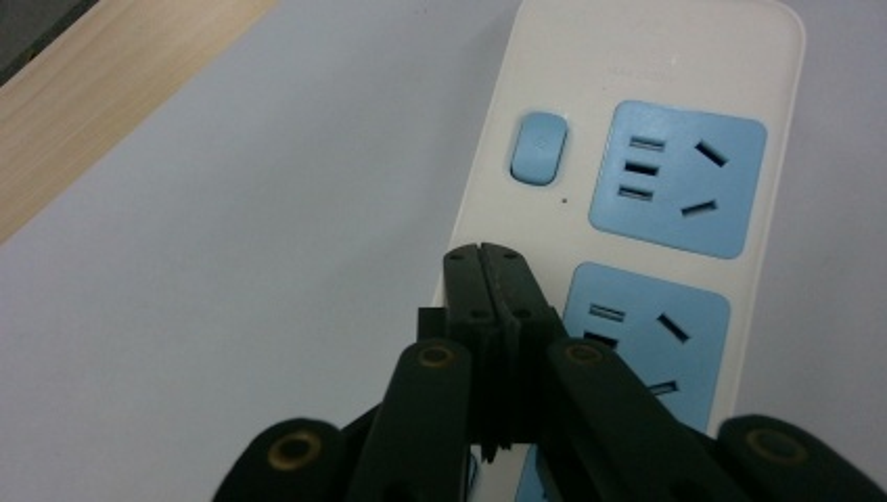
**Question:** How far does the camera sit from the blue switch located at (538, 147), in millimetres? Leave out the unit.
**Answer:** 114

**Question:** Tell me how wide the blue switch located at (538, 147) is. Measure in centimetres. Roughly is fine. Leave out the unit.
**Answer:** 1

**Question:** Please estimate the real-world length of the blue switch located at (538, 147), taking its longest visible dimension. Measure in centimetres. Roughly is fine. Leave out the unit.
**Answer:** 2

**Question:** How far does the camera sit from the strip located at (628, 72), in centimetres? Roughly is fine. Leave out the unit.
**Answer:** 12

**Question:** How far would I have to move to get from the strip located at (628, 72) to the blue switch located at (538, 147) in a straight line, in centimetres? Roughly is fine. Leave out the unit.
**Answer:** 3

